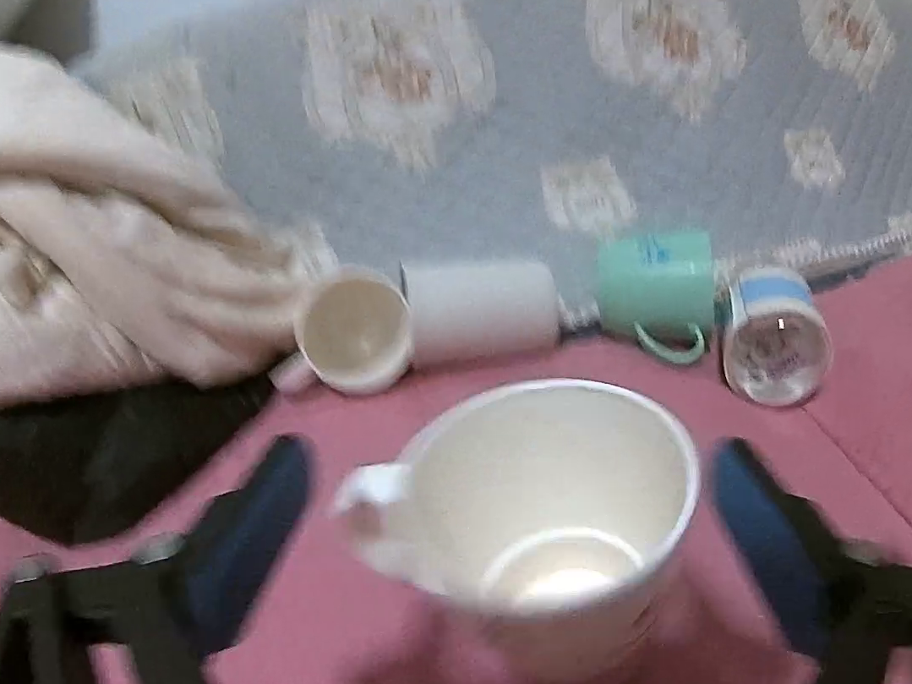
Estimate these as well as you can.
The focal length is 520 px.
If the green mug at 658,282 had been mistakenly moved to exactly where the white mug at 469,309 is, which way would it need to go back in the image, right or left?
right
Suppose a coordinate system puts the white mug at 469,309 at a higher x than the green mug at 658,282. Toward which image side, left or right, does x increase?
left
